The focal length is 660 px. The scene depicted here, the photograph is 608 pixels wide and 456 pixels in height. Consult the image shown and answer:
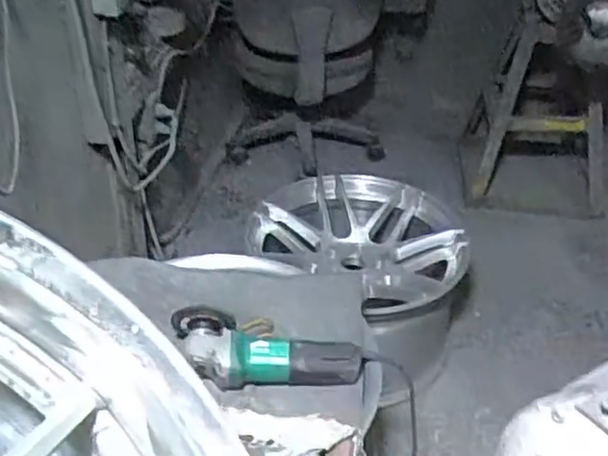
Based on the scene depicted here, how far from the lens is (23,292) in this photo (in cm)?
36.9

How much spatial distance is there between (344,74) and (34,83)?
3.297ft

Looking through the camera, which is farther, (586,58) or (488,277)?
(488,277)

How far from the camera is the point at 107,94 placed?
4.025 ft

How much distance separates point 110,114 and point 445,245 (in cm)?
73.5

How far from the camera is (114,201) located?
1.33m

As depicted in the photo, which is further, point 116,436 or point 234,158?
point 234,158

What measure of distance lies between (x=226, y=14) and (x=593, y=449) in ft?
5.13

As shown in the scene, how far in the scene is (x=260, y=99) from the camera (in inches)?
74.08

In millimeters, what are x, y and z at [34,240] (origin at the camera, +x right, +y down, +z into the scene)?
(-151, 7, 370)

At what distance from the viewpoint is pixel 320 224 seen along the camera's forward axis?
1535 millimetres

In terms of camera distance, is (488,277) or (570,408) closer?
(570,408)

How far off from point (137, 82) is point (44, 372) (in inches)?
40.18

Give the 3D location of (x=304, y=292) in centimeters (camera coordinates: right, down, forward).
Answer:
(0.1, 10.8, 111.1)

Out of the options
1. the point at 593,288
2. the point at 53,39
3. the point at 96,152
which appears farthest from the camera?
the point at 593,288

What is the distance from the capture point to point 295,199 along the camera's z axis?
4.982 ft

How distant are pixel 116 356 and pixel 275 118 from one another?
1.61 metres

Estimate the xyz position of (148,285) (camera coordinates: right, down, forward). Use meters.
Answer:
(-0.249, 0.092, 1.063)

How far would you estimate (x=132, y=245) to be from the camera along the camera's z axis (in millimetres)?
1460

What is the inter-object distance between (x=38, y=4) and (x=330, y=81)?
1001 mm

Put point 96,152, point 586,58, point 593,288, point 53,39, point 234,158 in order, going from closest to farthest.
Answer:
point 53,39, point 96,152, point 586,58, point 593,288, point 234,158

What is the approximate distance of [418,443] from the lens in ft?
4.44

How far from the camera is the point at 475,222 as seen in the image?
182.7cm
